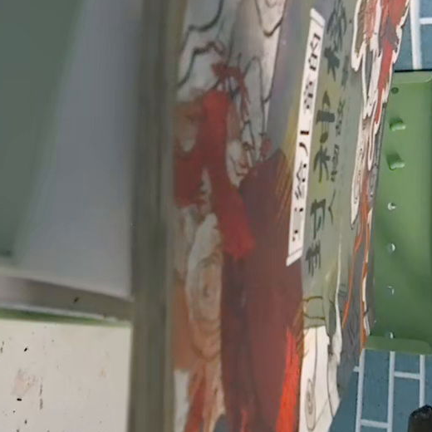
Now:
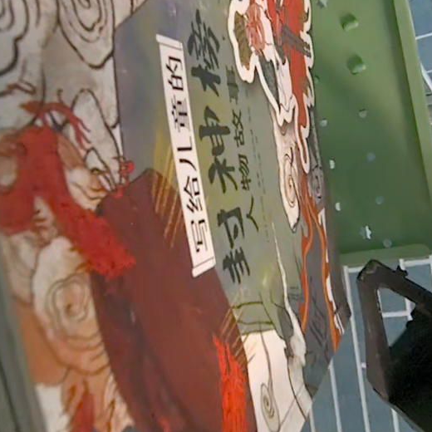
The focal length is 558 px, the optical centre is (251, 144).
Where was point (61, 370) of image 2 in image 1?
moved
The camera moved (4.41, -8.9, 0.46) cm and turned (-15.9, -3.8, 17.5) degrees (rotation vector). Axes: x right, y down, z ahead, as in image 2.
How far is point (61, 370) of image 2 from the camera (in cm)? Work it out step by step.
Same point in image 1: it moved, so can't triangulate
Depth ≈ 9.0 cm
